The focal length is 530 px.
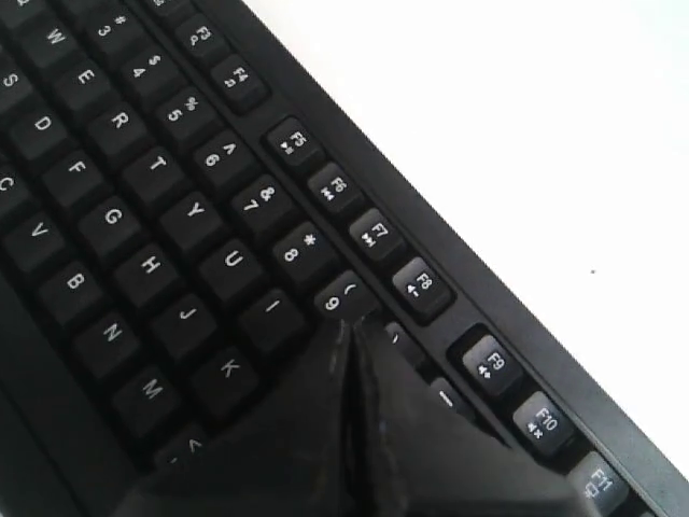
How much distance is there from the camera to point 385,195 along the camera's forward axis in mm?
162

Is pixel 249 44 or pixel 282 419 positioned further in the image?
pixel 249 44

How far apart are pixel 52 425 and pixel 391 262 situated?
102 mm

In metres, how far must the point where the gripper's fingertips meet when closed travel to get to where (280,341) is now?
0.03

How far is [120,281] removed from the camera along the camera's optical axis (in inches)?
5.95

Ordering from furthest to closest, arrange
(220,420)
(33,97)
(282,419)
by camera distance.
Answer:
(33,97), (220,420), (282,419)

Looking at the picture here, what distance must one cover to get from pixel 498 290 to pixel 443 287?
0.66 inches

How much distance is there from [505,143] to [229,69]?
0.324 feet

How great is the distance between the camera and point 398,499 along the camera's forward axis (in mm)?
51

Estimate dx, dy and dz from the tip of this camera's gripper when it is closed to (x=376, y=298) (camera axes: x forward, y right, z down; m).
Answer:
(0.034, 0.008, -0.016)

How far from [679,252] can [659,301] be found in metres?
0.02

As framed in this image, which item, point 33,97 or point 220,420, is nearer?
point 220,420

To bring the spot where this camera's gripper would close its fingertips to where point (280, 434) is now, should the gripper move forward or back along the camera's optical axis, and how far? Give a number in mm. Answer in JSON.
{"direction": "back", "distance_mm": 52}

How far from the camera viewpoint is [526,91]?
19.7 cm

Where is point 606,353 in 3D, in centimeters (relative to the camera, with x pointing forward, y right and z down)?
(17.2, 8.5, 3.8)

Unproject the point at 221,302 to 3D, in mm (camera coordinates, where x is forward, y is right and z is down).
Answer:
(150, -34, 18)

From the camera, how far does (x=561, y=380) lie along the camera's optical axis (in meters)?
0.15

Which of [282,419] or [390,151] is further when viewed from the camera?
[390,151]

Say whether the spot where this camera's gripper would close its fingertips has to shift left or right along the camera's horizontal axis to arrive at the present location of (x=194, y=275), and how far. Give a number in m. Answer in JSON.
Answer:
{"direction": "left", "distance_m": 0.044}

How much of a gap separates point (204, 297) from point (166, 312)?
0.01 meters

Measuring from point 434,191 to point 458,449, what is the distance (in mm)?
127

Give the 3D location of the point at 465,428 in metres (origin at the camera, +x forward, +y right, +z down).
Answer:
(0.073, 0.017, 0.026)

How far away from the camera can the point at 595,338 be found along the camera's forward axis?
17.3 cm

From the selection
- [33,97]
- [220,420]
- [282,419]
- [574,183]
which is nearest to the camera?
[282,419]

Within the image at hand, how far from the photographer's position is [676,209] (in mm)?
187

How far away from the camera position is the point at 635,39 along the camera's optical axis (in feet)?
0.67

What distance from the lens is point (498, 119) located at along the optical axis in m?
0.19
